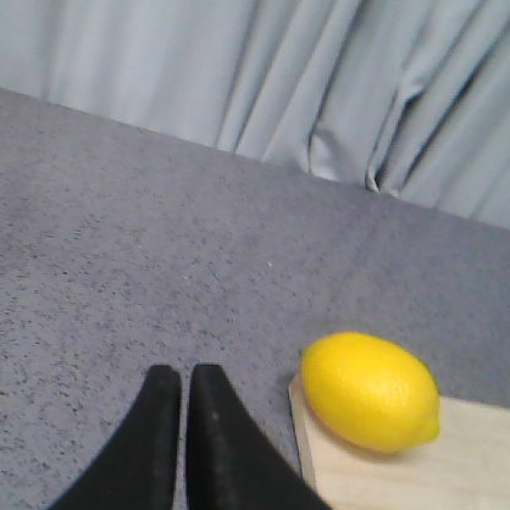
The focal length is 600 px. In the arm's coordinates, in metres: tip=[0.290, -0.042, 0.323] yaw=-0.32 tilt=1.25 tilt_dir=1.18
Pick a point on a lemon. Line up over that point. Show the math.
Lemon: pixel (370, 389)
Going straight down, the gripper lands: below the image
Offset right in the image ≈ 0.152 m
Offset up in the image ≈ 0.148 m
Image right, in the arm's axes = (cos(yaw), sin(yaw)) = (cos(-0.32), sin(-0.32)) = (0.949, -0.315)
Image up, in the arm's axes = (-sin(yaw), cos(yaw)) = (0.315, 0.949)
Move = offset right * image right + offset up * image up = 0.152 * (0.949, -0.315) + 0.148 * (0.315, 0.949) = (0.191, 0.093) m
New position = tip + move = (0.290, -0.042) + (0.191, 0.093) = (0.481, 0.051) m
Length of the move = sqrt(0.191^2 + 0.093^2) = 0.212 m
Lined up already (within 0.02 m)? 0.212 >= 0.02, so no
